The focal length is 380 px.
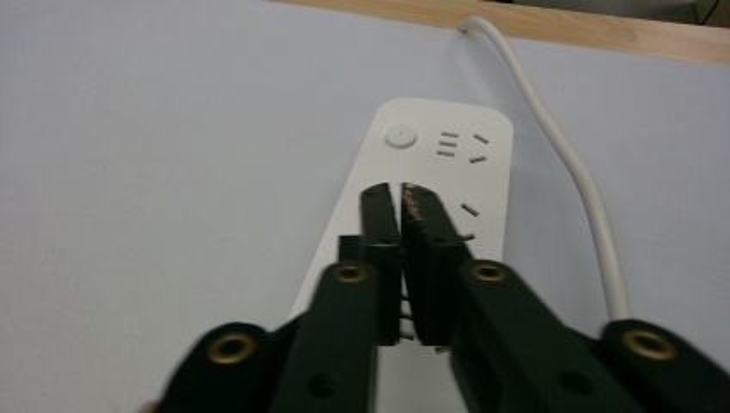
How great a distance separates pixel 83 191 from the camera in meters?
0.21

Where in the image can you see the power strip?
[431,172]

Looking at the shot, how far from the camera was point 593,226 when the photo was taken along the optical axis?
0.469ft

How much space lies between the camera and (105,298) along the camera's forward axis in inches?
6.62

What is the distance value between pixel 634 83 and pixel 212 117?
0.908 feet

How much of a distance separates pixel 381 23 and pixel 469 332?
0.30 meters

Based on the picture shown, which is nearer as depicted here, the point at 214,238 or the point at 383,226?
the point at 383,226

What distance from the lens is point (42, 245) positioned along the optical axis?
0.620 ft

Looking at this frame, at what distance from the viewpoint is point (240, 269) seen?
173 millimetres

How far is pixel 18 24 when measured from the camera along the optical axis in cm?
35.4

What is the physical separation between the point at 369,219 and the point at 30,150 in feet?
0.87

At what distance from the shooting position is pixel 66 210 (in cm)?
20.3

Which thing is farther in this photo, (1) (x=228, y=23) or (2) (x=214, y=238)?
(1) (x=228, y=23)

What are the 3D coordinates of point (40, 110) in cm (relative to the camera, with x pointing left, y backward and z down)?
(23.1, -26.5, -6.8)

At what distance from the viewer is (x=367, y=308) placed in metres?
0.06

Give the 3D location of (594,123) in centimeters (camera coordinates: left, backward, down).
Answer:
(-13.7, -22.1, -4.9)

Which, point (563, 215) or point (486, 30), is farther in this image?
point (486, 30)

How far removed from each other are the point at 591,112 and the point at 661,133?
3.8 centimetres

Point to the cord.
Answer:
(579,171)
